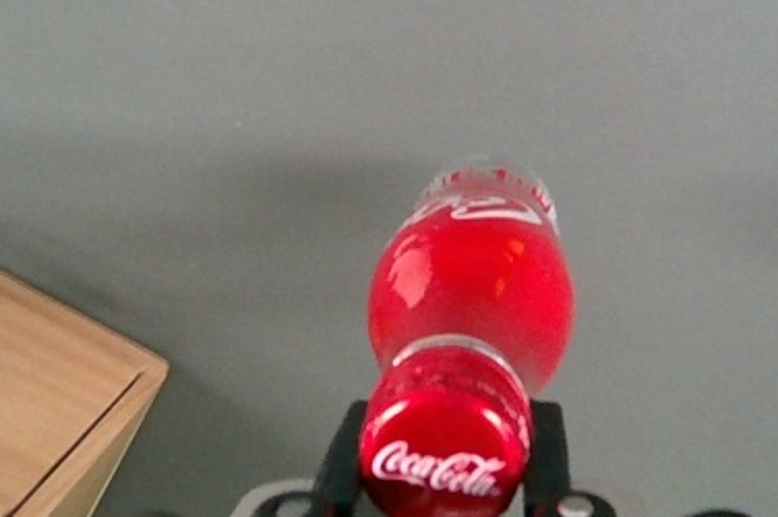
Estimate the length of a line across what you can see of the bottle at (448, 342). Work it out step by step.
Physical size: about 4.3 cm
Endpoints: (368, 316), (551, 377)
Size in pixels = sqrt((551 - 368)^2 + (377 - 316)^2) = 193 px
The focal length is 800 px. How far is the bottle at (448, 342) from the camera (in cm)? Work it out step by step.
Depth = focal length * physical size / size in pixels = 800 * 4.3 / 193 = 17.8 cm
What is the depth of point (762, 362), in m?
0.578
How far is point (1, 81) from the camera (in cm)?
52.9
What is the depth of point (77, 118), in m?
0.535
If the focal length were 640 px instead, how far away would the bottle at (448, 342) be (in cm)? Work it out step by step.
Depth = focal length * physical size / size in pixels = 640 * 4.3 / 193 = 14.3 cm
